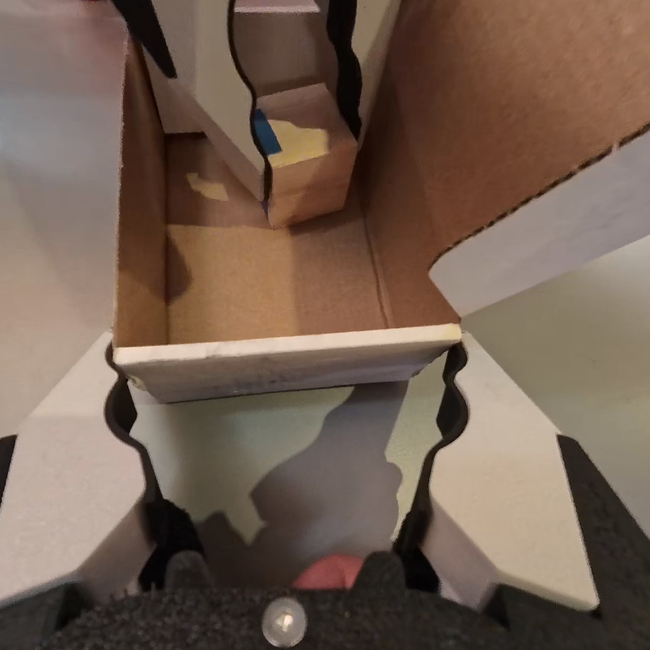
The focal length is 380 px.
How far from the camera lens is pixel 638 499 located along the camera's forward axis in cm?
16.3

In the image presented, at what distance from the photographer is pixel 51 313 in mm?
158

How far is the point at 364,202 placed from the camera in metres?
0.202

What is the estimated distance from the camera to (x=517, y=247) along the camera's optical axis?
103 millimetres

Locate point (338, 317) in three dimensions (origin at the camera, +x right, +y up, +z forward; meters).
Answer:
(0.005, 0.002, 0.177)

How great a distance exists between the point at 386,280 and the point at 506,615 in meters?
0.141

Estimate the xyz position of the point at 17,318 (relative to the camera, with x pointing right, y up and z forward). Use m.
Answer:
(-0.136, 0.002, 0.154)

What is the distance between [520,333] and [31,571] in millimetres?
197

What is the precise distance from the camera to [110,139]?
0.202 metres

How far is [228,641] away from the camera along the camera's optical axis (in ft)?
0.140

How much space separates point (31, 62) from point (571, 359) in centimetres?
33.0

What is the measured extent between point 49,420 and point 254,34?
17.9 centimetres

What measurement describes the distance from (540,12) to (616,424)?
15.8cm

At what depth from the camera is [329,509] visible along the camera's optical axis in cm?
14.2

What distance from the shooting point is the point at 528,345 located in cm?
18.7

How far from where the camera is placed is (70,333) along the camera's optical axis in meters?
0.156

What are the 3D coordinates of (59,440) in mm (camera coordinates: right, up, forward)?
(-58, -25, 74)
